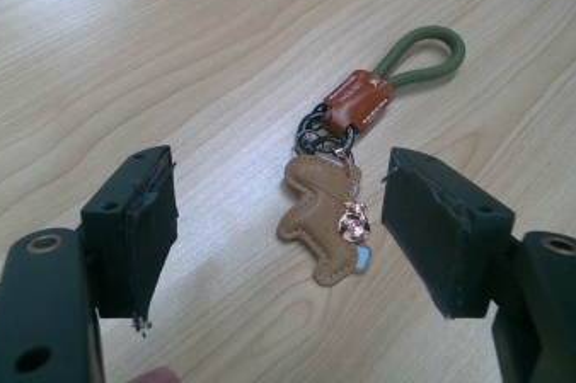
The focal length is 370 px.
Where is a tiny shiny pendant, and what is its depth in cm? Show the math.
Location: (353, 225)
Edges: (353, 201), (353, 242)
Apparent size = 242 - 201 = 41 px
True size ≈ 1.8 cm
Depth = focal length × true size / apparent size = 370 × 1.8 / 41 = 16.2 cm
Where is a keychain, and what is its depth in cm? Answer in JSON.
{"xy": [326, 220], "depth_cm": 16.1}
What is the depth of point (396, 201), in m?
0.103
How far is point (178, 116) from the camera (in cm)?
18.6
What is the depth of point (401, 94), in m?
0.205
